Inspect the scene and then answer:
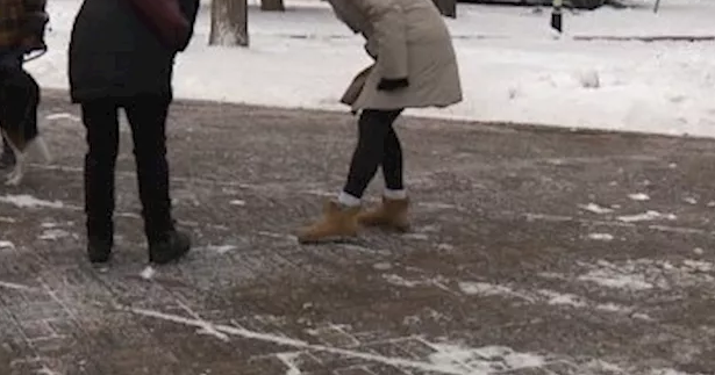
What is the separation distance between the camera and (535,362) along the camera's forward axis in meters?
5.26

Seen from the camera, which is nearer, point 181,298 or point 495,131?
point 181,298

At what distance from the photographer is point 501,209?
8090 millimetres

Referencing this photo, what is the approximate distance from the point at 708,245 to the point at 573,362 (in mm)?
2241

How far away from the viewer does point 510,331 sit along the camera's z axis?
5639 millimetres

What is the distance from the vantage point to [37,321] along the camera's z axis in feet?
18.4

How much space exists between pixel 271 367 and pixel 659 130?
7.07 m

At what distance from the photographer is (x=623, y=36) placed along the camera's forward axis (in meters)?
21.8

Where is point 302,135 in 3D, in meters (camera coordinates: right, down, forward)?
(-0.41, -0.39, 11.00)

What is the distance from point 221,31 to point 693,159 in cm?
764

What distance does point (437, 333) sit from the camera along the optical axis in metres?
5.57

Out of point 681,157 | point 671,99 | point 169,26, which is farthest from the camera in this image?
point 671,99

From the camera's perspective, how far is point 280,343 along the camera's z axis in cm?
541

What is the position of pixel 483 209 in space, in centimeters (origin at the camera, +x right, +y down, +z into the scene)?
(68, 12, 808)

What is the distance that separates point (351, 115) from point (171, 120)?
149cm

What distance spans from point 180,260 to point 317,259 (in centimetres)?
63

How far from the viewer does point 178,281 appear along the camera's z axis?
6.26m

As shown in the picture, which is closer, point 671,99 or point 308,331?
point 308,331

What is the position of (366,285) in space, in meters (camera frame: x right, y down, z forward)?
(0.04, 0.41, 6.26)

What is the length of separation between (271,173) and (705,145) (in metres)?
3.47

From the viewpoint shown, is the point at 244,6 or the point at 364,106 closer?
the point at 364,106

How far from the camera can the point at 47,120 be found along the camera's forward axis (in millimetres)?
11475

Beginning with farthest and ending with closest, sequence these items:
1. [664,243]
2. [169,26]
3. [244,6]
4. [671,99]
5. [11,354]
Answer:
[244,6] > [671,99] > [664,243] > [169,26] > [11,354]
